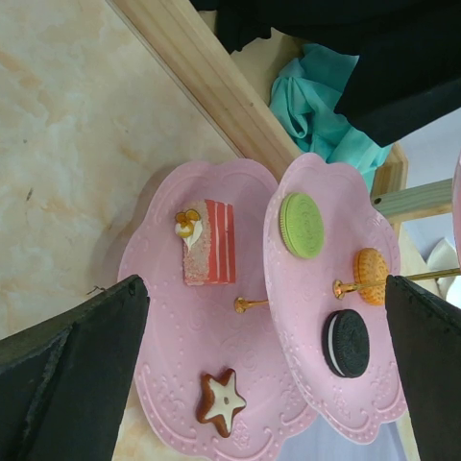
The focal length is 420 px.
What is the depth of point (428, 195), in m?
0.538
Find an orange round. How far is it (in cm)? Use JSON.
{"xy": [371, 272], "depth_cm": 33.5}
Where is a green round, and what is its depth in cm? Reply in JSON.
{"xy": [302, 225], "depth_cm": 27.6}
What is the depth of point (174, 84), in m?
0.361
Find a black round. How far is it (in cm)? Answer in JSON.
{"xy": [346, 343], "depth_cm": 28.2}
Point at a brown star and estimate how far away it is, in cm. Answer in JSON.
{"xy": [222, 399], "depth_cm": 32.0}
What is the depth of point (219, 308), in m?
0.350
